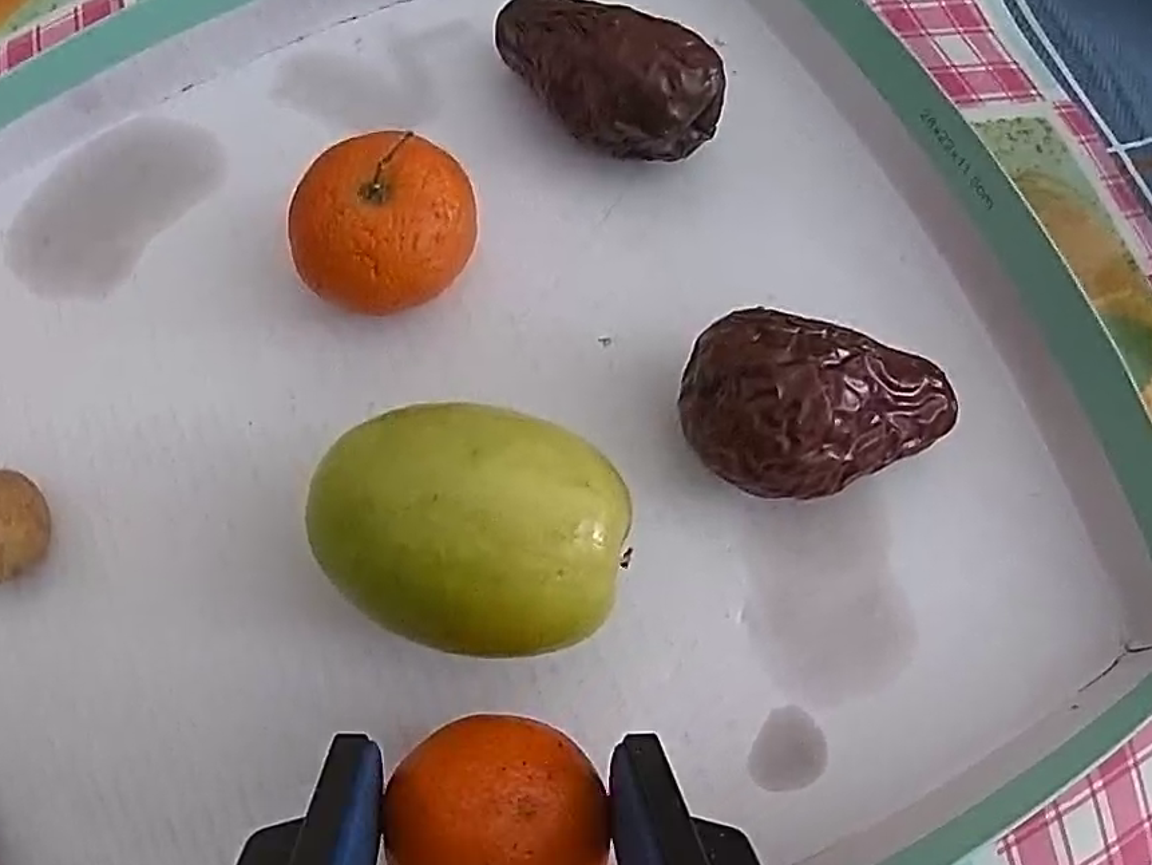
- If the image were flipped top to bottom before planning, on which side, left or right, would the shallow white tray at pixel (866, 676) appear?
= right
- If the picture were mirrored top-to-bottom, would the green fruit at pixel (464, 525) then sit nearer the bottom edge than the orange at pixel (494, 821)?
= yes
